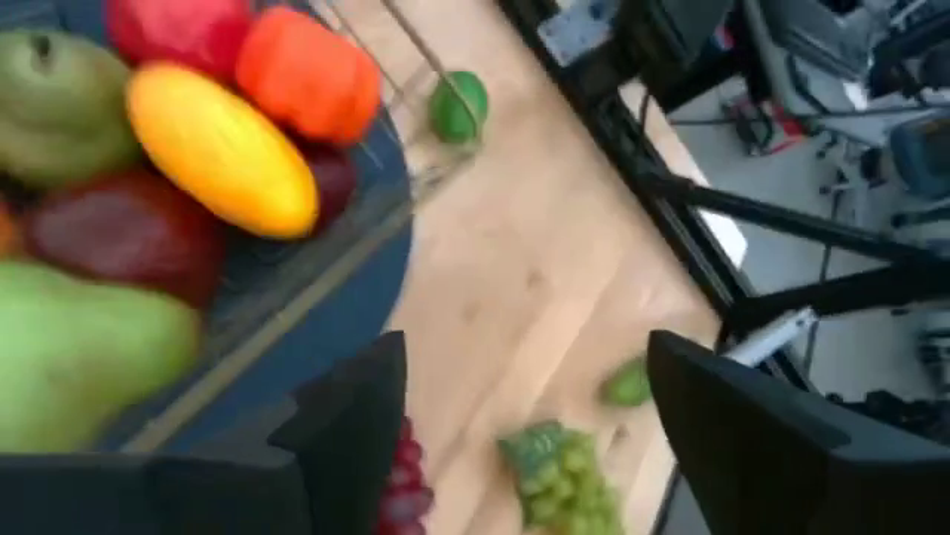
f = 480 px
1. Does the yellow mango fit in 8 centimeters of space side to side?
yes
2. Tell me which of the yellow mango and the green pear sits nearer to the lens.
green pear
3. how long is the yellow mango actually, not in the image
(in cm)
10.4
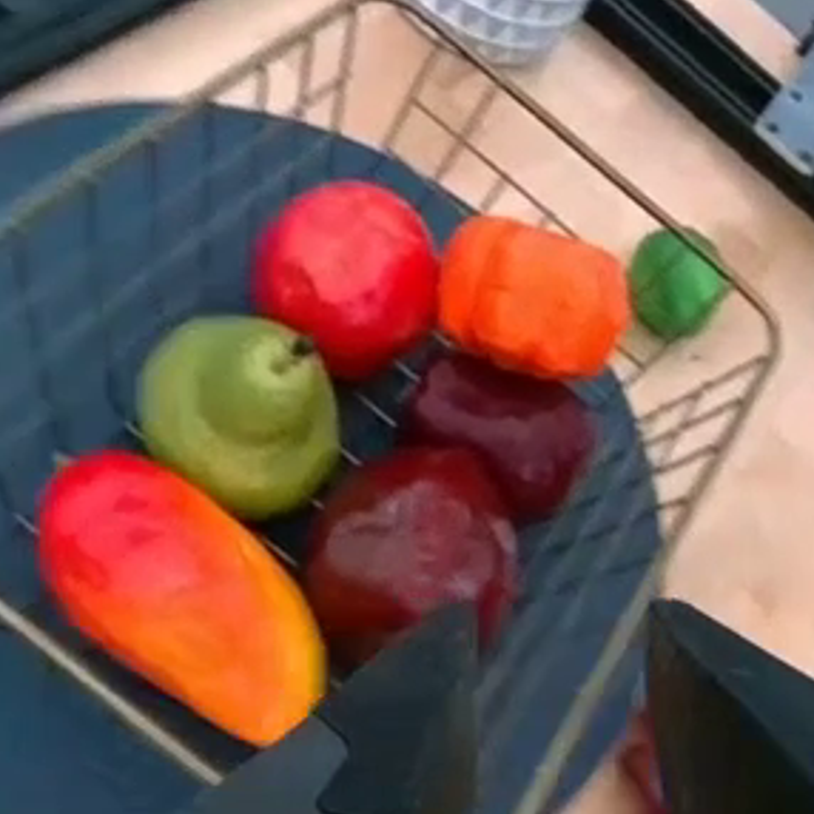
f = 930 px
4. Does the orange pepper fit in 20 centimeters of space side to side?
yes
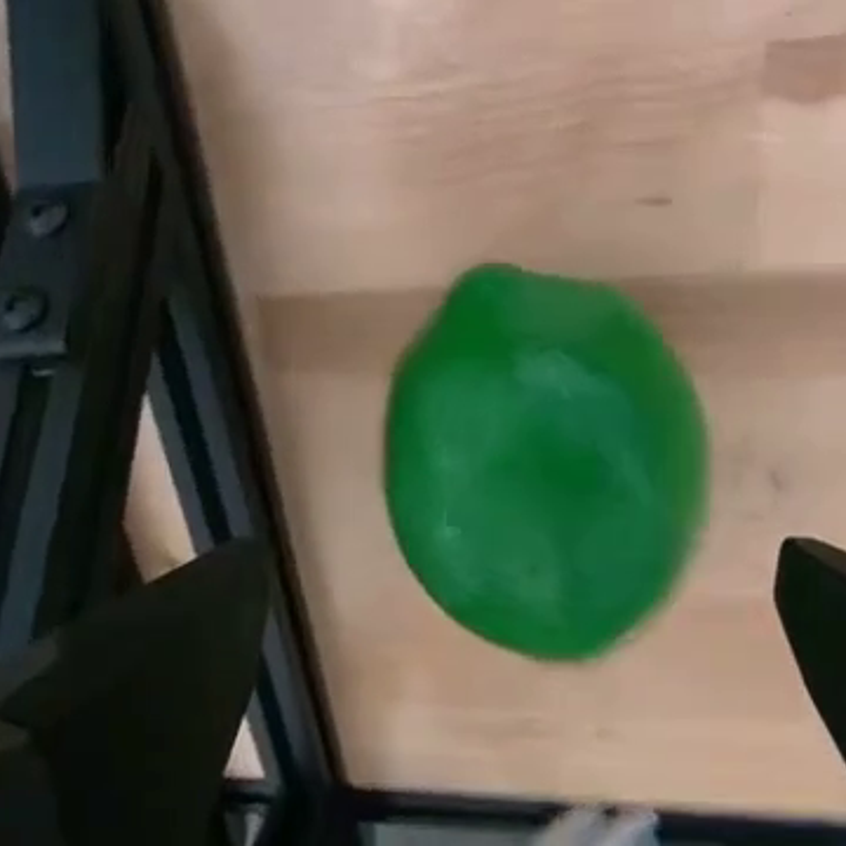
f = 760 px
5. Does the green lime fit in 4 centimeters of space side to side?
no
